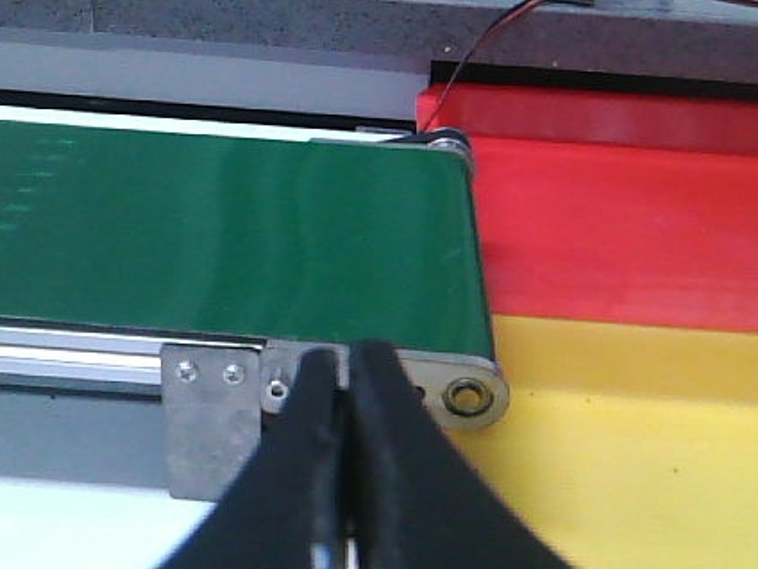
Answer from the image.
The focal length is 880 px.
The forward distance from the fingertips along the gripper's pointing direction to the yellow tray at pixel <703, 466> is 18 cm.
The forward offset of the red tray at pixel <685, 231> from the gripper's fingertips along the tool axis is 36 cm.
To be aimed dead at the yellow tray at pixel <703, 466>, I should move in my camera view down.
Relative to the end effector, the red tray at pixel <685, 231> falls on the right.
The sideways correction needed to align the end effector with the yellow tray at pixel <703, 466> is 13 cm to the right.
